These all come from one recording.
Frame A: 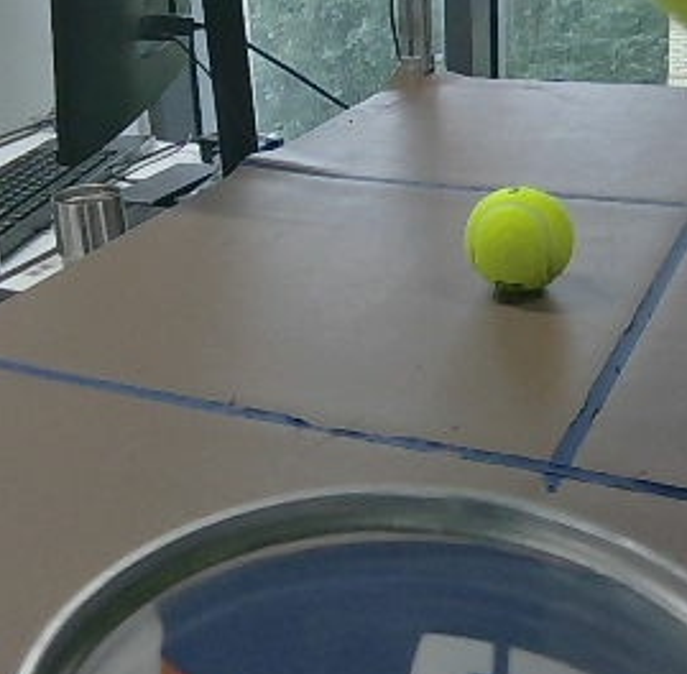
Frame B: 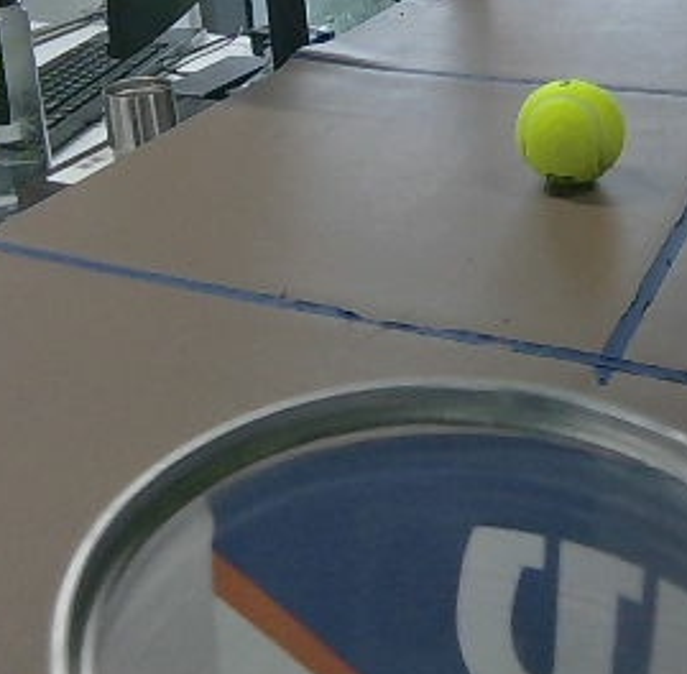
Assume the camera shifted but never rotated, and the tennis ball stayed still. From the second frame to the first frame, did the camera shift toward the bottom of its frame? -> No
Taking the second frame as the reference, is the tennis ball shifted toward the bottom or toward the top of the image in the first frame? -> Toward the bottom
